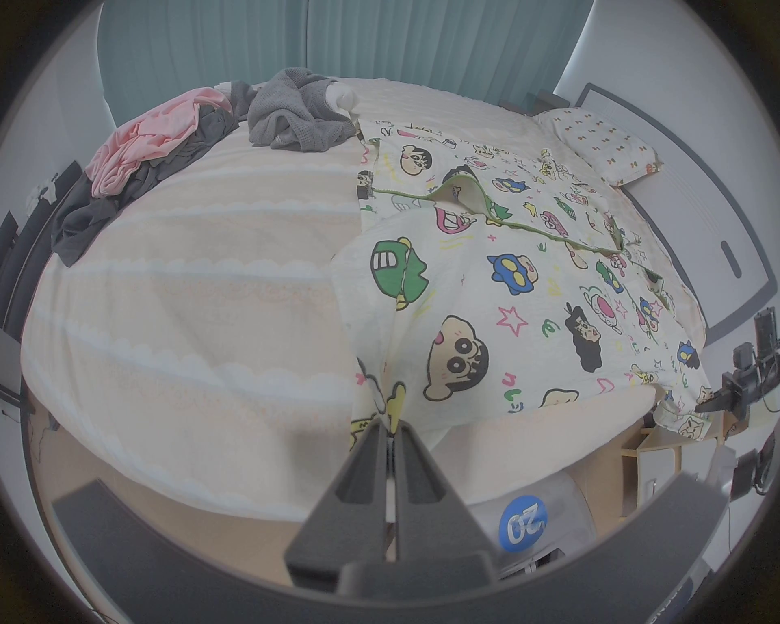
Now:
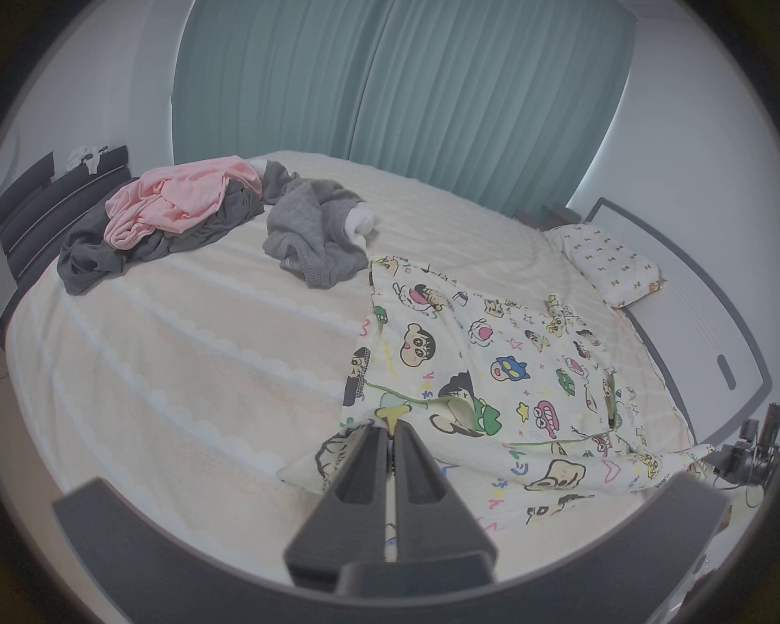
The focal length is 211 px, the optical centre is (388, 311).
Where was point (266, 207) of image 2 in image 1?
[239, 123]
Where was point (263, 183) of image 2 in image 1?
[231, 102]
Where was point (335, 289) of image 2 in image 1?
[329, 151]
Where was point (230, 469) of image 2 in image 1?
[256, 285]
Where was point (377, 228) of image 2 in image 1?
[356, 109]
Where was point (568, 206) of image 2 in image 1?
[555, 93]
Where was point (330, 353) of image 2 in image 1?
[337, 186]
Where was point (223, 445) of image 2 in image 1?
[247, 269]
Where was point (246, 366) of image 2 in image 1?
[259, 210]
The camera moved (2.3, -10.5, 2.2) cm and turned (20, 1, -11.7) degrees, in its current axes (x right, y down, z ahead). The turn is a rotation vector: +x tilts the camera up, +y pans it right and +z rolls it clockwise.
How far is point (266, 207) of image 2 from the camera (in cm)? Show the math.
Match in image 1: (239, 123)
Lens distortion: too large to triangulate
Depth by eye: about 39.4 cm
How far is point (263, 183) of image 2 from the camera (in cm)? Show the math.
Match in image 1: (231, 102)
Lens distortion: too large to triangulate
Depth by eye: about 37.4 cm
